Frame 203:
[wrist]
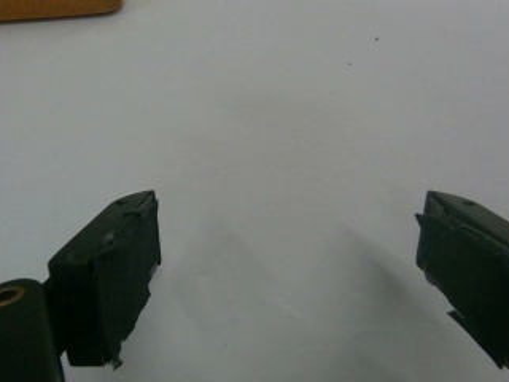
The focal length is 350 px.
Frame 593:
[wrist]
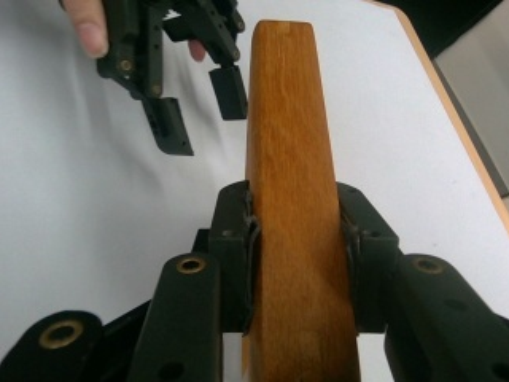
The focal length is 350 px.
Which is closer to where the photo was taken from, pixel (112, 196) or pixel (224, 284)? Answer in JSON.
{"result": "pixel (224, 284)"}
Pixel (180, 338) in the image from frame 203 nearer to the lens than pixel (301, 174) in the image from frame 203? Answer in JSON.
{"result": true}
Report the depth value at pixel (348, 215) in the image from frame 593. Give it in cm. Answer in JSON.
{"result_cm": 8.5}
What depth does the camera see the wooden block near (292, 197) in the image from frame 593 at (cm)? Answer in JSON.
{"result_cm": 8.7}
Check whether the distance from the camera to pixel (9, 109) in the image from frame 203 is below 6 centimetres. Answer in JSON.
{"result": false}
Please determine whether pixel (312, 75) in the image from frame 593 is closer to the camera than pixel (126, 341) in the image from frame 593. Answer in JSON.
{"result": false}
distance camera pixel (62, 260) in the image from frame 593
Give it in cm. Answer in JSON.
{"result_cm": 20.9}
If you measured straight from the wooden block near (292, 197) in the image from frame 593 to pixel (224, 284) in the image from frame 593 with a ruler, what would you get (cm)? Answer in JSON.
{"result_cm": 2.7}
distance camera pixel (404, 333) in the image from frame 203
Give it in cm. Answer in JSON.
{"result_cm": 10.7}
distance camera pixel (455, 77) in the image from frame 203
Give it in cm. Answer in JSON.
{"result_cm": 16.2}
